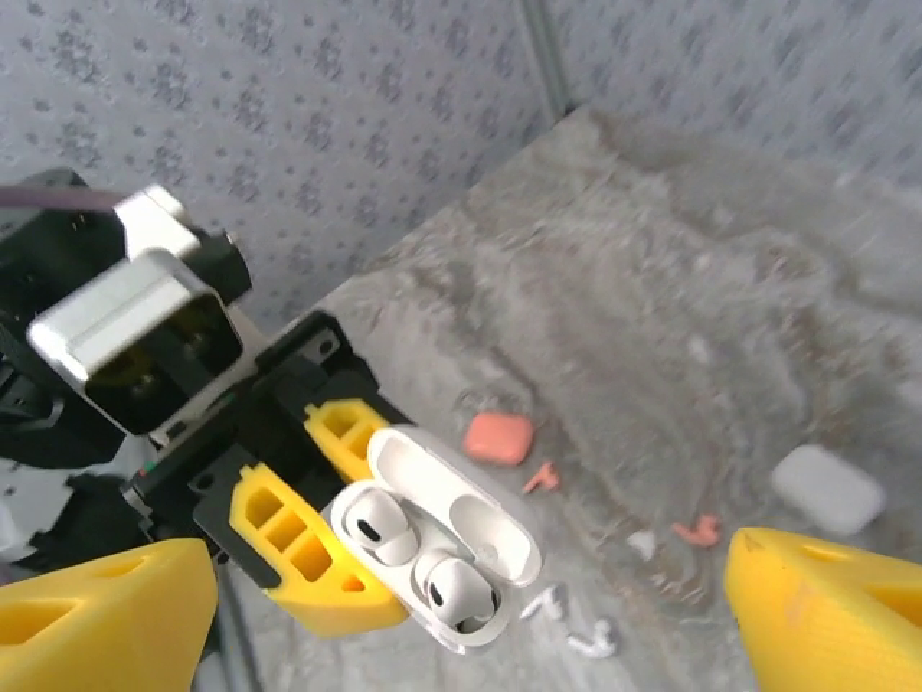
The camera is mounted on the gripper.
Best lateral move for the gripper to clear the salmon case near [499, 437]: left.
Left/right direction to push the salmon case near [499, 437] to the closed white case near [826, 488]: right.
